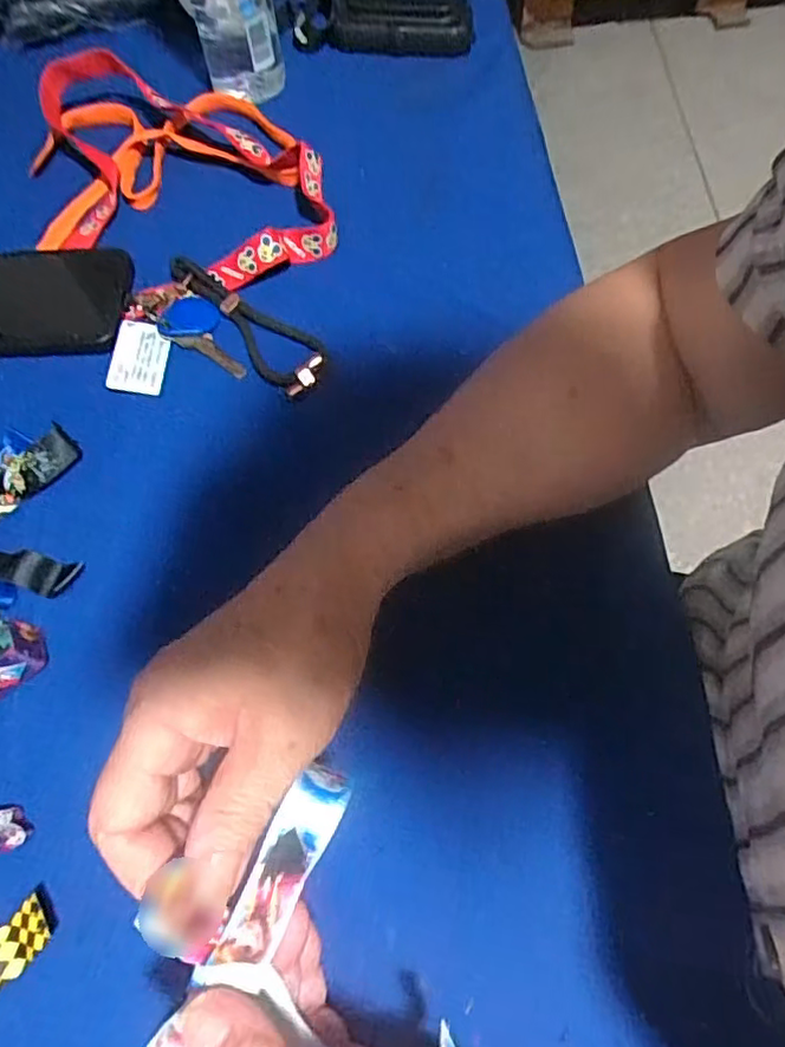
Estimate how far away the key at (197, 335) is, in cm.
41.2
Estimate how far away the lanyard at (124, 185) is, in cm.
45.8
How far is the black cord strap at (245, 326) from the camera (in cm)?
41.2
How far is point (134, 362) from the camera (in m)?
0.405
